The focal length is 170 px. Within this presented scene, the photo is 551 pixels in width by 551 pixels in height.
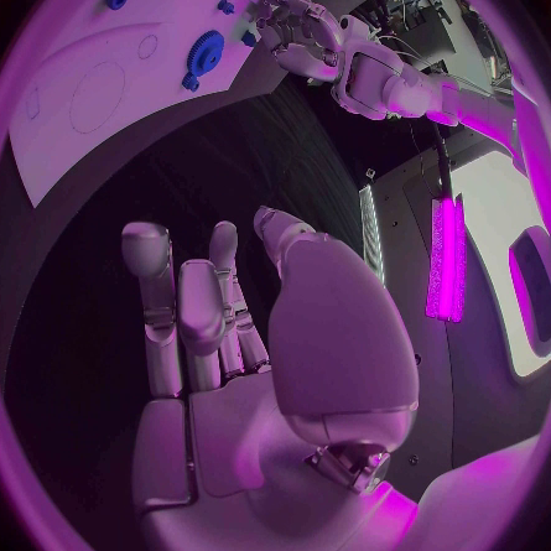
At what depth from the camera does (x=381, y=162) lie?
7.324ft

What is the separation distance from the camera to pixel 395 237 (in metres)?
1.718

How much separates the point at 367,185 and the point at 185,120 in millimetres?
3192

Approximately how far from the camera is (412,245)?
4.835 ft

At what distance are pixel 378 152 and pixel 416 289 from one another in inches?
76.57

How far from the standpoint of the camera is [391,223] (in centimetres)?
185.1

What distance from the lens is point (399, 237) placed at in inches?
65.98

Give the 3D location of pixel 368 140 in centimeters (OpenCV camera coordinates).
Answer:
(148.9, -172.7, 211.0)

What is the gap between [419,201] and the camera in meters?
1.567

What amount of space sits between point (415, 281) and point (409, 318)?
318mm

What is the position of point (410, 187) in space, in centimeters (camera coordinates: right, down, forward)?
(186.5, -97.0, 175.1)

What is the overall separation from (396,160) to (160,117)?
123.80 inches

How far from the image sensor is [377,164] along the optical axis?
229.0 cm

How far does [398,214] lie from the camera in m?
1.803

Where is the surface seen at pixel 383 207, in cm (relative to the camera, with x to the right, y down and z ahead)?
(158.4, -80.0, 209.0)

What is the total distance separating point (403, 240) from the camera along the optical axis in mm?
1608

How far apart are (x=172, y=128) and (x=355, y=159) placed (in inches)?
118.12

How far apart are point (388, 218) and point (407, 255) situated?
63.7cm
